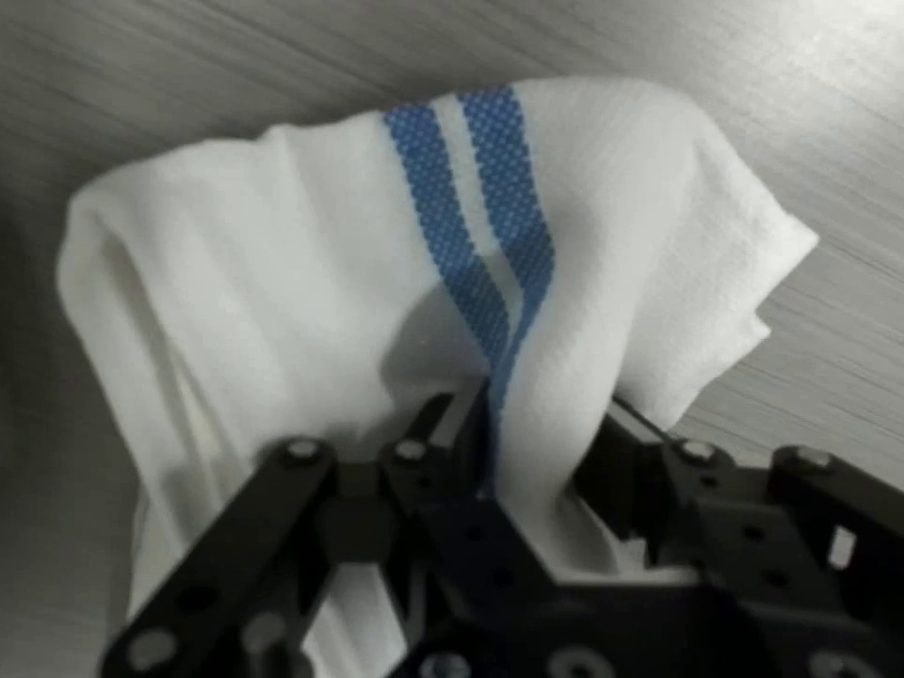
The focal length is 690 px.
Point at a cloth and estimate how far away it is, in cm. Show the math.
Location: (526, 234)
Edge pixels: (111, 406), (772, 288)
Apparent size = sqrt((772 - 111)^2 + (406 - 288)^2) = 671 px
True size: about 14.6 cm
Distance from the camera = focal length * true size / apparent size = 690 * 14.6 / 671 = 15.0 cm
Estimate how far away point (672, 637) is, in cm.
8.7
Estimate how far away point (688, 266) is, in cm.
14.9
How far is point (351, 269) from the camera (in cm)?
14.4
